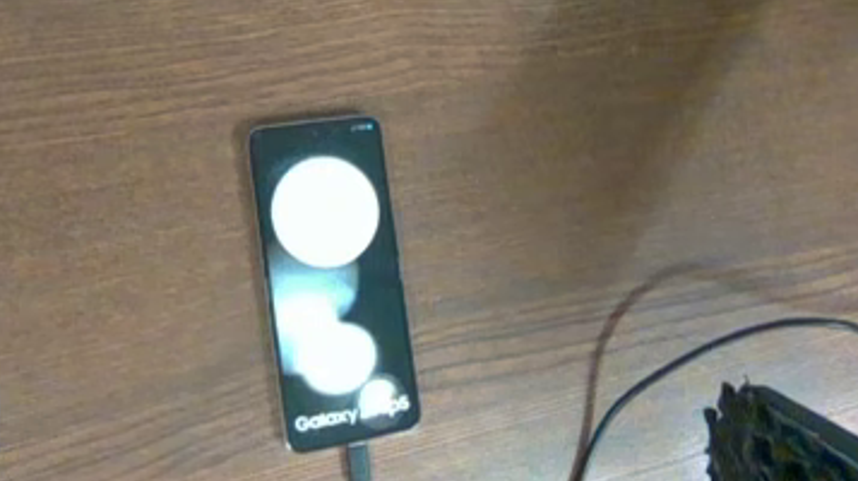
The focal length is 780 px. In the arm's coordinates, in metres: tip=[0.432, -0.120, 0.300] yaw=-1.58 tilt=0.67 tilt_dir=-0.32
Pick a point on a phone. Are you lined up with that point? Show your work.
Phone: pixel (320, 157)
Going straight down, the gripper lands at: (218, 315)
Offset right in the picture ≈ 0.048 m
Offset up in the picture ≈ 0.080 m
Picture right, in the arm's axes = (cos(yaw), sin(yaw)) = (cos(-1.58), sin(-1.58)) = (-0.009, -1.000)
Picture up, in the arm's axes = (-sin(yaw), cos(yaw)) = (1.000, -0.009)
Move = offset right * picture right + offset up * picture up = 0.048 * (-0.009, -1.000) + 0.080 * (1.000, -0.009) = (0.080, -0.049) m
Goal = tip + move = (0.432, -0.120) + (0.080, -0.049) = (0.512, -0.169) m
Distance to move = sqrt(0.080^2 + (-0.049)^2) = 0.094 m
Lined up (within 0.02 m)? 0.094 >= 0.02, so no
